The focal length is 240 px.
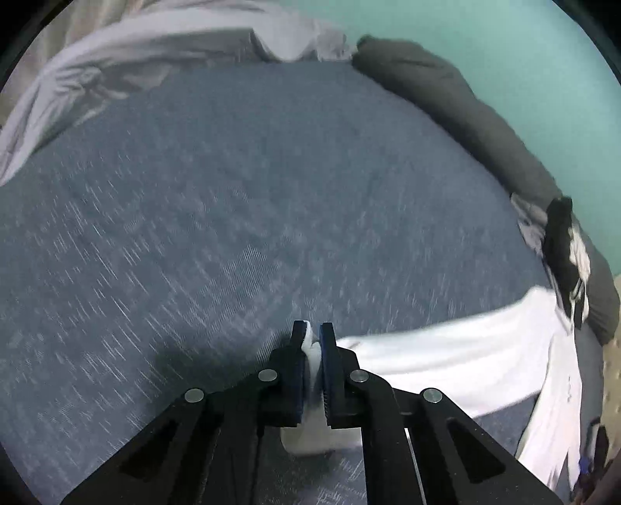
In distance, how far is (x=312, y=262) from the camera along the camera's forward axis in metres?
0.19

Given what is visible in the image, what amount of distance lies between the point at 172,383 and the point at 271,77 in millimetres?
504

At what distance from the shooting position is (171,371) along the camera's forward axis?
11.6cm

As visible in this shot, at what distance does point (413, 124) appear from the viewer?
1.589ft

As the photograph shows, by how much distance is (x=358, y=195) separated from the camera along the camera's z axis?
0.839ft

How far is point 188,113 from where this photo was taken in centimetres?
23.2

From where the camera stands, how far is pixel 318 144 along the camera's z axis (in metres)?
0.28

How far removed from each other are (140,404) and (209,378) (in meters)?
0.05

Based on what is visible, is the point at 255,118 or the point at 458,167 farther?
the point at 458,167

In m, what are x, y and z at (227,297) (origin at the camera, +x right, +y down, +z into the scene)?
(-0.056, 0.023, 0.153)

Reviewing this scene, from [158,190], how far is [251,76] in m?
0.34

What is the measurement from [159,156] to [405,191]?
1.001ft

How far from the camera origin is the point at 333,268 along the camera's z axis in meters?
0.20

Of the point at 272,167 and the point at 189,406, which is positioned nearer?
the point at 189,406

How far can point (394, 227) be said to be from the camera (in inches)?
9.98

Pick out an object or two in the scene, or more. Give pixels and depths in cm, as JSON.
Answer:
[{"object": "bedspread", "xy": [233, 214], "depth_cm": 18.6}]

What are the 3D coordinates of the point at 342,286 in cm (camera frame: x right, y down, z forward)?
(2.5, 1.9, 19.1)

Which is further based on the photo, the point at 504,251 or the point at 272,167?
the point at 504,251
